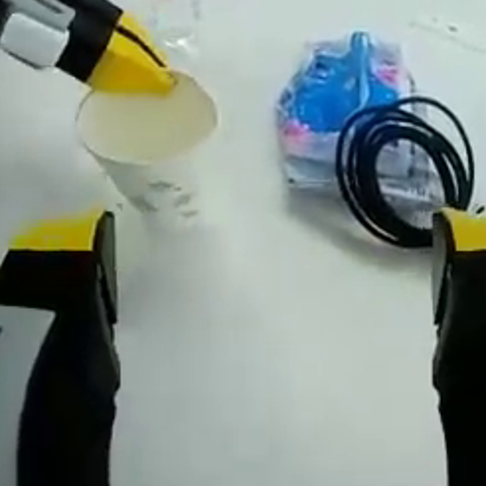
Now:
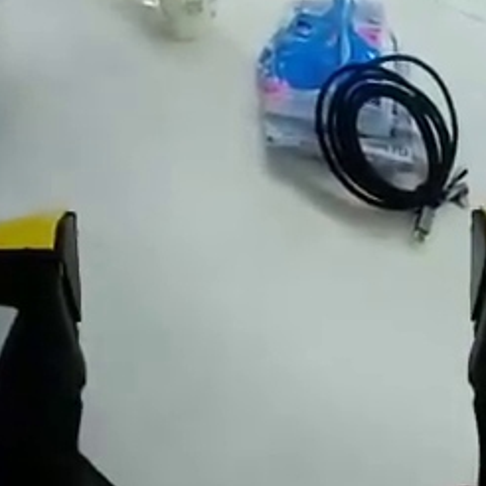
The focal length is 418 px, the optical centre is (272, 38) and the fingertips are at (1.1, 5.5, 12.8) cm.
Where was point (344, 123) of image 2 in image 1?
[364, 165]
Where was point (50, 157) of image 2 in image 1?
[71, 193]
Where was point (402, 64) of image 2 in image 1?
[419, 105]
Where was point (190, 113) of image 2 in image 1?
[212, 155]
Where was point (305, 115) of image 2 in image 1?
[325, 158]
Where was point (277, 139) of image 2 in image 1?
[299, 181]
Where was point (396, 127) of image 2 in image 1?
[413, 167]
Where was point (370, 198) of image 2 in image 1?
[388, 237]
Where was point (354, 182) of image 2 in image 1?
[373, 222]
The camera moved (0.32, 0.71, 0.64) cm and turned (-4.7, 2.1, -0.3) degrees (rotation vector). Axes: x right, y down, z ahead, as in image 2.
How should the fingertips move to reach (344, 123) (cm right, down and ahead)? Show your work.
Match in image 1: (364, 165)
Lens distortion: small
Without the rotation = (364, 165) rotated by (4.7, -2.1, 0.3) degrees = (346, 128)
Shift in y = 128 - 123 = 5 px, too small to triangulate
Depth: about 25.5 cm
Right of the camera: about 4.5 cm
Down from the camera: about 5.3 cm
Offset = (right, down, depth) - fingertips = (4.5, 5.3, 25.5) - (1.1, 5.5, 12.8) = (3.4, -0.2, 12.7) cm
Between the fingers? no
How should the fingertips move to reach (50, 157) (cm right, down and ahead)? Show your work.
Match in image 1: (71, 193)
Lens distortion: too large to triangulate
Depth: about 26.5 cm
Right of the camera: about -16.3 cm
Down from the camera: about 8.7 cm
Offset = (right, down, depth) - fingertips = (-16.3, 8.7, 26.5) - (1.1, 5.5, 12.8) = (-17.4, 3.2, 13.7) cm
Between the fingers? no
